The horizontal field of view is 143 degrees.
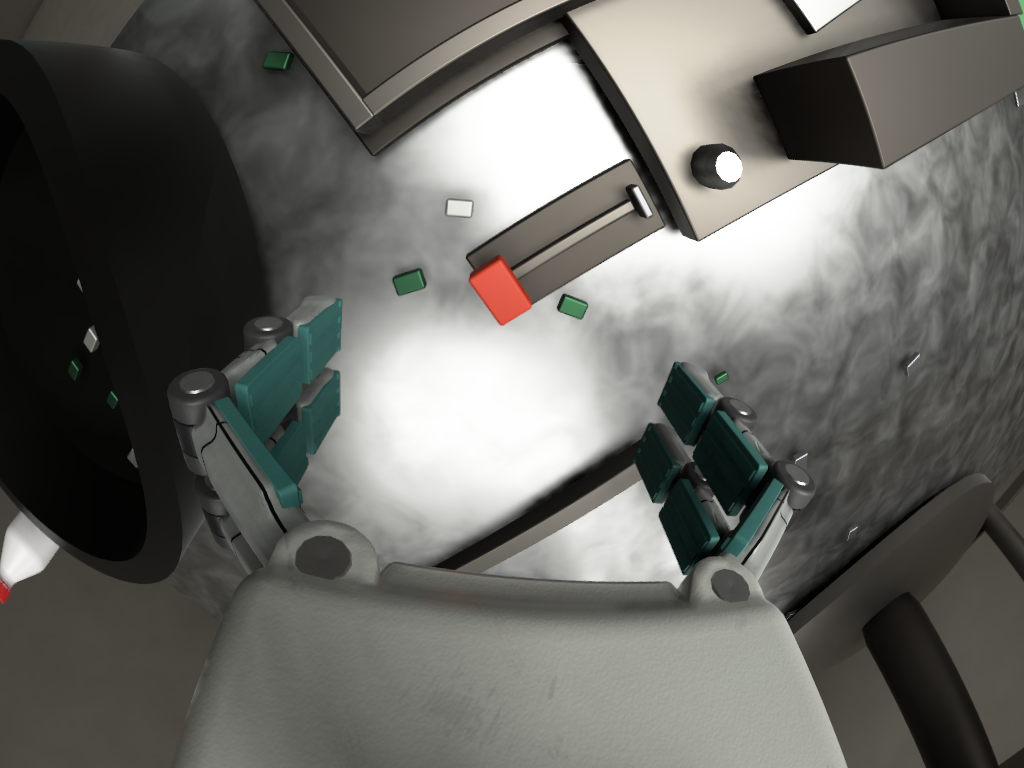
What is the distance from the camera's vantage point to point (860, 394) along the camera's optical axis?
32.6 centimetres

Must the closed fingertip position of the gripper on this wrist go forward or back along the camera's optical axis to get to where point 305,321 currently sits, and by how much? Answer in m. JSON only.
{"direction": "back", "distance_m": 0.041}

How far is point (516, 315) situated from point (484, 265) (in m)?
0.034

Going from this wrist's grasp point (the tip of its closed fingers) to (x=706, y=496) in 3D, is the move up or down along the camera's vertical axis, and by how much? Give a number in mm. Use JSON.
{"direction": "down", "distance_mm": 36}

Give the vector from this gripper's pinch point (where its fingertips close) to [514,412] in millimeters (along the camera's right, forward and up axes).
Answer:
(5, 167, -21)

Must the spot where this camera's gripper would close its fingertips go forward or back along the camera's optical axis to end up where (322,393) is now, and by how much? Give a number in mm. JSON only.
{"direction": "back", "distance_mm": 21}

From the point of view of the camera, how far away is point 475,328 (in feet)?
0.926

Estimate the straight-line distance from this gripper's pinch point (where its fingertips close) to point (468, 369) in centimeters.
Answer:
15.1

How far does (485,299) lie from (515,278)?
0.069ft

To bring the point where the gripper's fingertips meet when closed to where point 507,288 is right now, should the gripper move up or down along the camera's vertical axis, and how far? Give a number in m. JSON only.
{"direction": "up", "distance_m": 0.054}

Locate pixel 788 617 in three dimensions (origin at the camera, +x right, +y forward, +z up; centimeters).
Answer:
(49.5, 53.5, -41.8)

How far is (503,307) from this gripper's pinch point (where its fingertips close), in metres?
0.091

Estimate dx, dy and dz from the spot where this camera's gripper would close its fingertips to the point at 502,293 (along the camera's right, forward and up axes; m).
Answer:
(-0.002, 0.075, 0.051)

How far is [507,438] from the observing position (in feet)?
1.076

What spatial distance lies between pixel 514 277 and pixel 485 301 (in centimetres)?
2.1

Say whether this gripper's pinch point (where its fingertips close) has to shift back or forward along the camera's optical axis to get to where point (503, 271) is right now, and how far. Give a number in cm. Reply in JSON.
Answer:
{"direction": "forward", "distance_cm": 6.9}

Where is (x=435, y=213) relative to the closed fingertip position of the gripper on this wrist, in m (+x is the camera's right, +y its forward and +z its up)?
(-0.045, 0.094, 0.109)

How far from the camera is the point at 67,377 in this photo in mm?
255

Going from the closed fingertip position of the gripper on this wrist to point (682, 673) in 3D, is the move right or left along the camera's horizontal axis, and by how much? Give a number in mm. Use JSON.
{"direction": "right", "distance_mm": 25}

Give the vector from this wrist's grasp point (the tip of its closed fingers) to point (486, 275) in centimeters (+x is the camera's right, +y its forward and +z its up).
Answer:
(-1.1, 7.0, 6.0)
